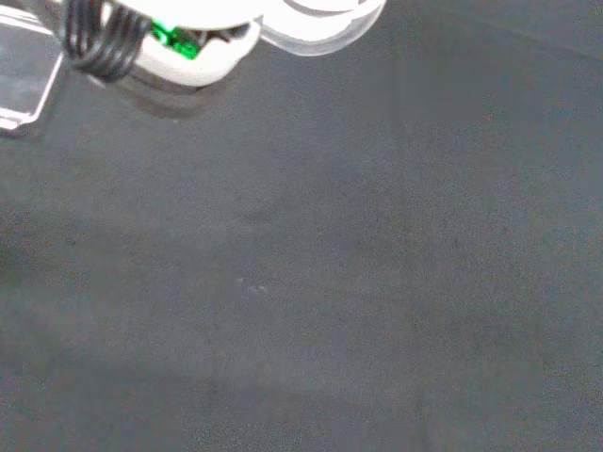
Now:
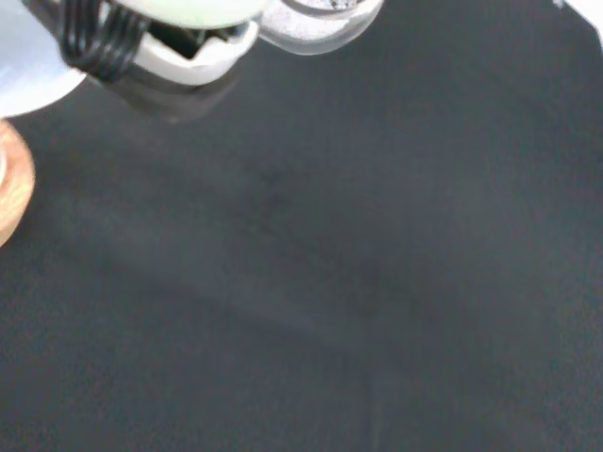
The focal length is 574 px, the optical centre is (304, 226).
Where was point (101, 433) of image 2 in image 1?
out of view
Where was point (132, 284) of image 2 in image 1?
[87, 379]
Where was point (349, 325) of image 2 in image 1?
[387, 376]
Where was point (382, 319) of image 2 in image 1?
[434, 361]
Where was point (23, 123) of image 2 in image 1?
out of view
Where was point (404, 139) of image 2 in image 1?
[436, 137]
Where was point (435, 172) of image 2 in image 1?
[484, 166]
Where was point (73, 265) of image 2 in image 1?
[11, 368]
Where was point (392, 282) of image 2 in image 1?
[442, 310]
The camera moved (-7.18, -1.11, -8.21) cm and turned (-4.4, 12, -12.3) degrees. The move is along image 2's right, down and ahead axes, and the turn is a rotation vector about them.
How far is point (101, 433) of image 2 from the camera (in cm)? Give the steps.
In image 1: out of view, so can't triangulate
Depth by eye ≈ 29.6 cm
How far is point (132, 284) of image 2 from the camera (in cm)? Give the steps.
In image 1: (87, 379)
Lens distortion: small
Without the rotation = (87, 379) rotated by (4.4, -12, 12.3) degrees = (-86, 280)
Disparity in x = -86 - 132 = -218 px
Pixels from centre = -86 - 304 = -390 px
Depth = (focal length · move right - pixels from centre · move ahead) / disparity = (574 · (-7.18) - (-390) · (-8.21)) / (-218) = (-4121.32 - 3201.9) / (-218) = -7323.22 / (-218) = 33.6 cm
